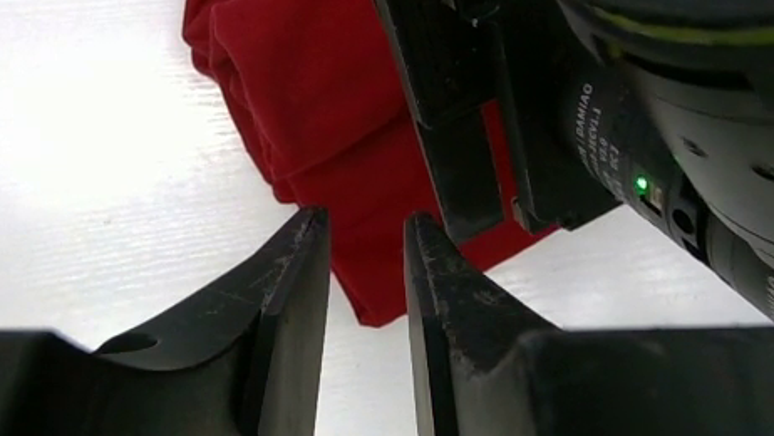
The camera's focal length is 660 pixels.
**fingertips to the red cloth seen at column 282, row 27 under 300 mm?**
Yes.

